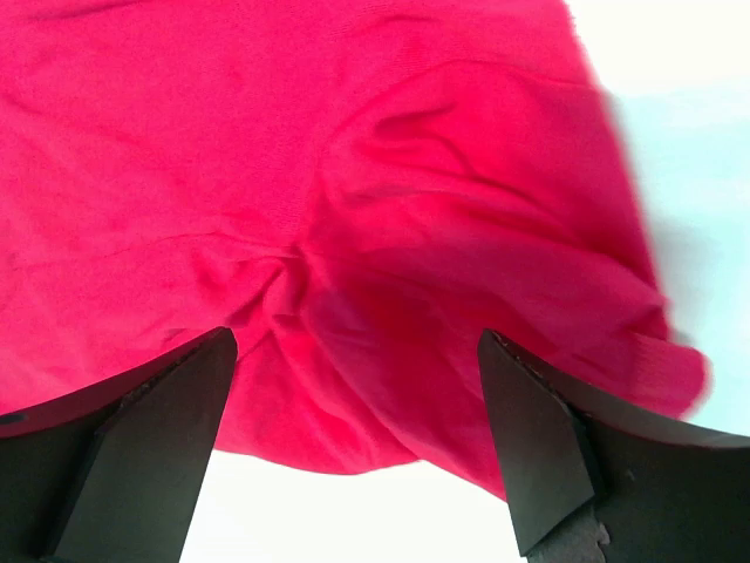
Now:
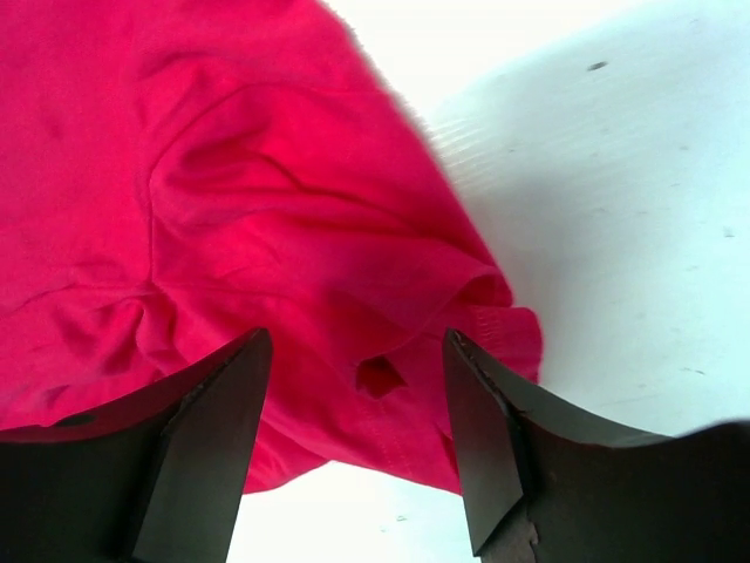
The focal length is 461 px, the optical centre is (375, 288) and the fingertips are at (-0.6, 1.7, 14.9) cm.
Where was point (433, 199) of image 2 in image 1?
[615, 216]
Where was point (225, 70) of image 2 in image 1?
[438, 41]
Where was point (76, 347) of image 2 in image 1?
[206, 294]
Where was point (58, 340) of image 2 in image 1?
[190, 283]
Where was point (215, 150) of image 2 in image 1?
[402, 123]
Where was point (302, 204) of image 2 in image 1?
[473, 194]
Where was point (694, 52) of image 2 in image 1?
out of view
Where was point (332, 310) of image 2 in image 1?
[474, 309]
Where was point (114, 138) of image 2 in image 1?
[300, 94]
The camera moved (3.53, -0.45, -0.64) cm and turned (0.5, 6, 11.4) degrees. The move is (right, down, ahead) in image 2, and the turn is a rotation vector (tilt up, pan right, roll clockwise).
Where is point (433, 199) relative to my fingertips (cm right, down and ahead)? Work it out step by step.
Match in image 1: (615, 216)
Lens distortion: small
With the camera's turn undone = (615, 216) rotated by (-0.5, -6, -11.4) degrees = (539, 184)
Disparity in x = 539 - 433 = 106 px
Pixels from centre = 539 - 375 = 164 px
Depth = (focal length * move right - pixels from centre * move ahead) / disparity = (461 * 3.53 - 164 * (-0.64)) / 106 = (1627.33 - (-104.96)) / 106 = 1732.29 / 106 = 16.3 cm
Right of the camera = (x - centre x) * depth / focal length = (433 - 375) * 16.3 / 461 = 2.1 cm
Down from the camera = (y - centre y) * depth / focal length = (199 - 288) * 16.3 / 461 = -3.1 cm
From the fingertips = (right, down, depth) - fingertips = (2.1, -3.1, 16.3) - (-0.6, 1.7, 14.9) = (2.7, -4.8, 1.4) cm
Between the fingers? no
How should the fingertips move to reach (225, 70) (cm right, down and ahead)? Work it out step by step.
Match in image 1: (438, 41)
Lens distortion: small
With the camera's turn undone = (438, 41) rotated by (-0.5, -6, -11.4) degrees = (340, 44)
Disparity in x = 340 - 225 = 115 px
Pixels from centre = 340 - 375 = -35 px
Depth = (focal length * move right - pixels from centre * move ahead) / disparity = (461 * 3.53 - (-35) * (-0.64)) / 115 = (1627.33 - 22.4) / 115 = 1604.93 / 115 = 14.0 cm
Right of the camera = (x - centre x) * depth / focal length = (225 - 375) * 14.0 / 461 = -4.6 cm
Down from the camera = (y - centre y) * depth / focal length = (70 - 288) * 14.0 / 461 = -6.6 cm
From the fingertips = (right, down, depth) - fingertips = (-4.6, -6.6, 14.0) - (-0.6, 1.7, 14.9) = (-4.0, -8.3, -0.9) cm
Between the fingers? no
